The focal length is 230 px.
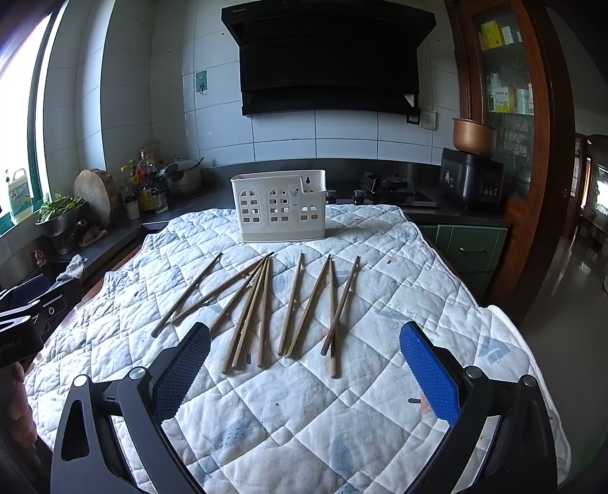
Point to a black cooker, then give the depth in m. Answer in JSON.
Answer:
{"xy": [471, 179], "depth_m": 0.729}

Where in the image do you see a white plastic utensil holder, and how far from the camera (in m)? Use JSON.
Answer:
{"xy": [281, 207], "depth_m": 0.479}

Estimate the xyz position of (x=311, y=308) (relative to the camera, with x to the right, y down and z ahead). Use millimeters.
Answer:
(12, 70, 327)

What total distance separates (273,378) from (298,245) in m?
0.320

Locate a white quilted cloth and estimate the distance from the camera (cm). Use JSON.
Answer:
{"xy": [380, 418], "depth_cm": 17.7}

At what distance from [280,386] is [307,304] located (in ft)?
0.438

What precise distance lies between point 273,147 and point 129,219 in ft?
2.732

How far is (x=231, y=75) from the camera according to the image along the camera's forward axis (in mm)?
940

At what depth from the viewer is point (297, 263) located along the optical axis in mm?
427

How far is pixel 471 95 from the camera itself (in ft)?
2.645

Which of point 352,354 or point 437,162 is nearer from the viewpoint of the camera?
point 352,354

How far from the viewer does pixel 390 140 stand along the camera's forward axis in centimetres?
109.6

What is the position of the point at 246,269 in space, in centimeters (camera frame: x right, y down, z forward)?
(-10.2, 1.9, 41.1)

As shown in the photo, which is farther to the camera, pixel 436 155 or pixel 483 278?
pixel 436 155

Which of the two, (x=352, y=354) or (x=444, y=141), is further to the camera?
(x=444, y=141)

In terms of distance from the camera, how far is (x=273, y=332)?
0.287 m

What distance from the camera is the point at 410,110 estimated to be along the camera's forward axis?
3.085 feet

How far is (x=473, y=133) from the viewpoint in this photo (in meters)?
0.671

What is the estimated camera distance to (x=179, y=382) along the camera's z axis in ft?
0.242

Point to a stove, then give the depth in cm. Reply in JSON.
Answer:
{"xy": [388, 186], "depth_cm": 93.0}

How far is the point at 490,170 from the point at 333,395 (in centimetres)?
100.5
